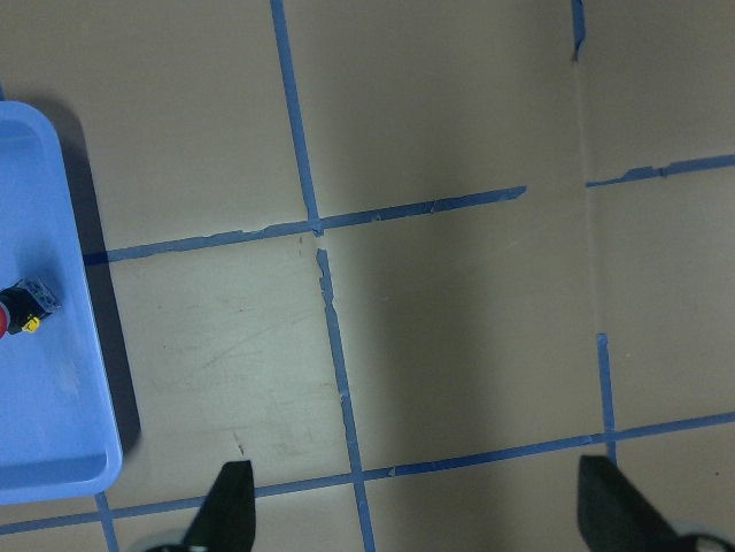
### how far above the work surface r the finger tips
31.3 cm

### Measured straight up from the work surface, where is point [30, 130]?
1.8 cm

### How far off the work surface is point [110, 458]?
3.0 cm

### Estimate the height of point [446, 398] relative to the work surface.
0.0 cm

